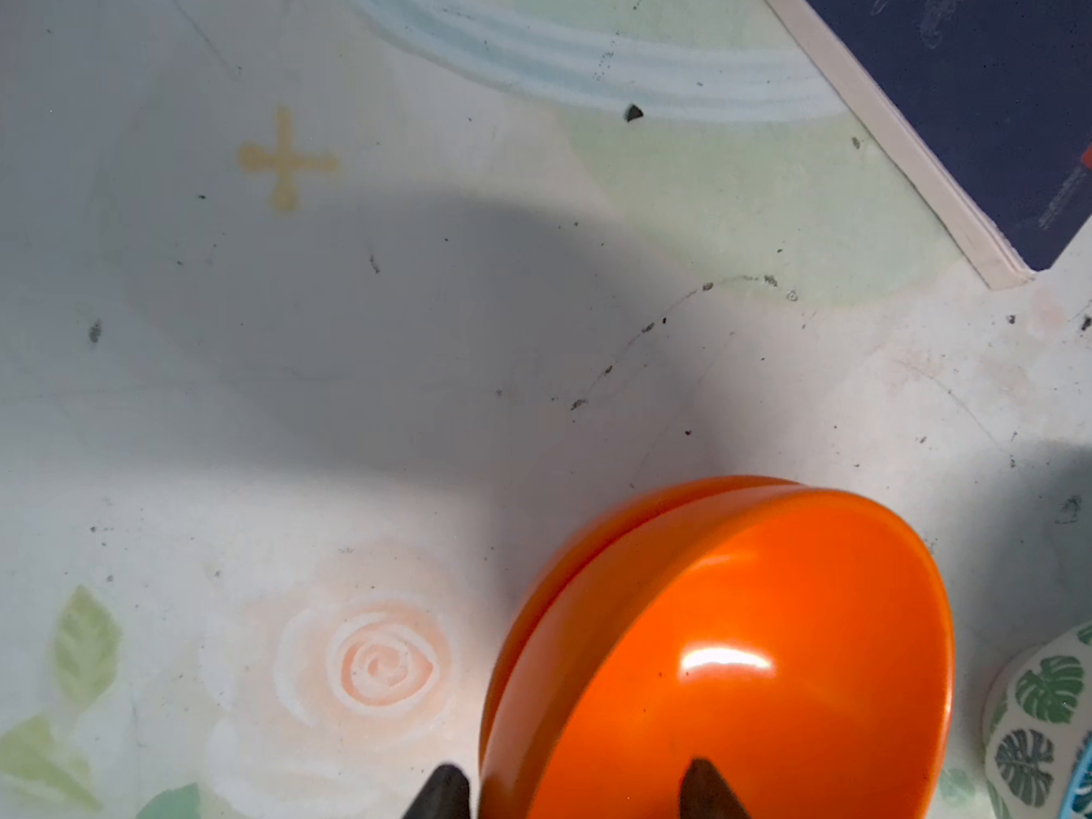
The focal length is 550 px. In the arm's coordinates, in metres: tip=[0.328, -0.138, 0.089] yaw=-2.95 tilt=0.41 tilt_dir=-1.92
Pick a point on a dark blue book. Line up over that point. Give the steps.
Dark blue book: pixel (1010, 54)
Spot straight below the gripper: (524, 592)
Offset right in the image ≈ 0.143 m
Offset up in the image ≈ 0.149 m
Image right, in the arm's axes = (cos(yaw), sin(yaw)) = (cos(-2.95), sin(-2.95)) = (-0.982, -0.190)
Image up, in the arm's axes = (-sin(yaw), cos(yaw)) = (0.190, -0.982)
Move = offset right × image right + offset up × image up = 0.143 × (-0.982, -0.190) + 0.149 × (0.190, -0.982) = (-0.112, -0.173) m
New position = tip + move = (0.328, -0.138) + (-0.112, -0.173) = (0.216, -0.311) m
Distance to move = √((-0.112)² + (-0.173)²) = 0.206 m
Lined up before moving (within 0.02 m)? 0.206 ≥ 0.02, so no
